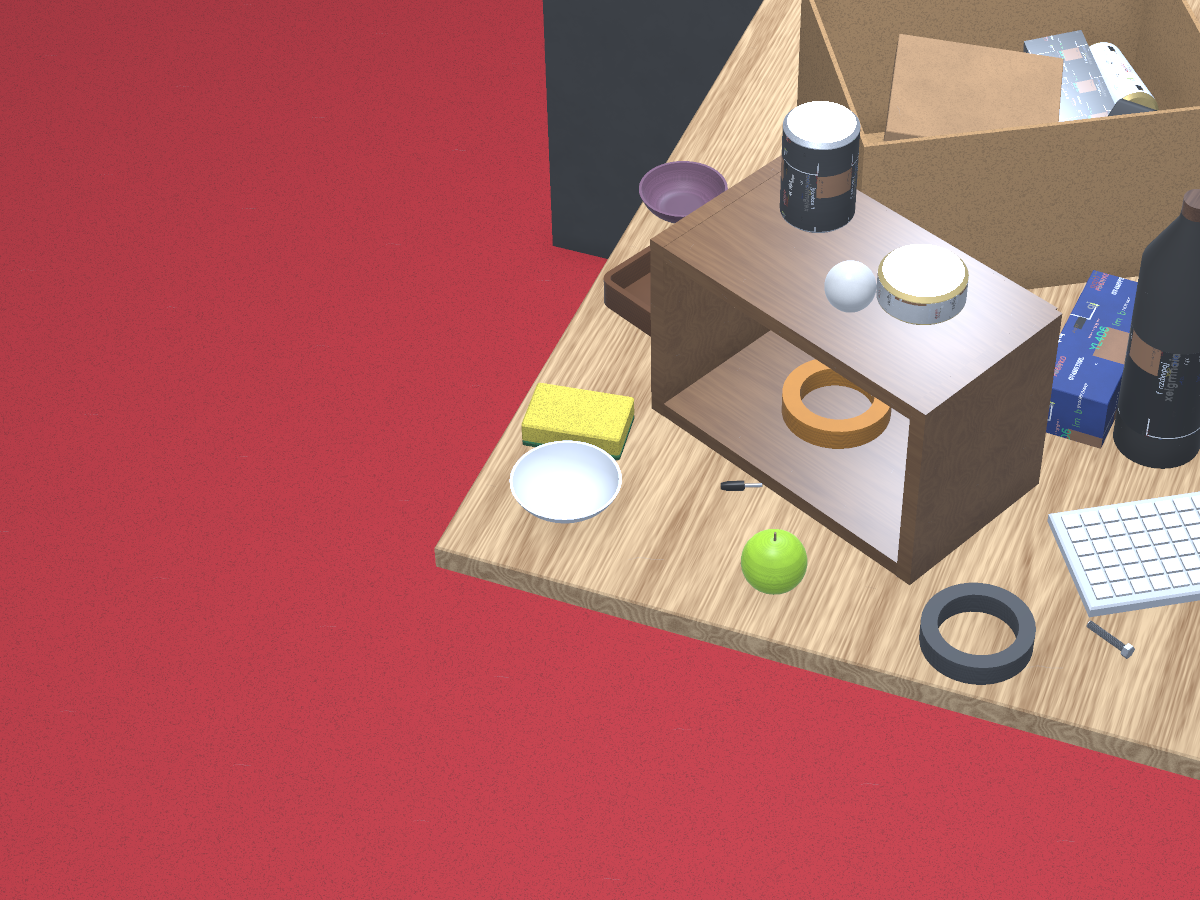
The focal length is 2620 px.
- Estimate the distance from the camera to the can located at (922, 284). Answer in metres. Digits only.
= 2.44
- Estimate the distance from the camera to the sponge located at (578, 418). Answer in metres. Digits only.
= 2.65
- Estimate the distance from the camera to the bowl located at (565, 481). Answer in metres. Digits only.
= 2.63
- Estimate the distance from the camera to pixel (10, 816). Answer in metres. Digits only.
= 3.48
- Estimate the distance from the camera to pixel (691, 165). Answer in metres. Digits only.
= 2.95
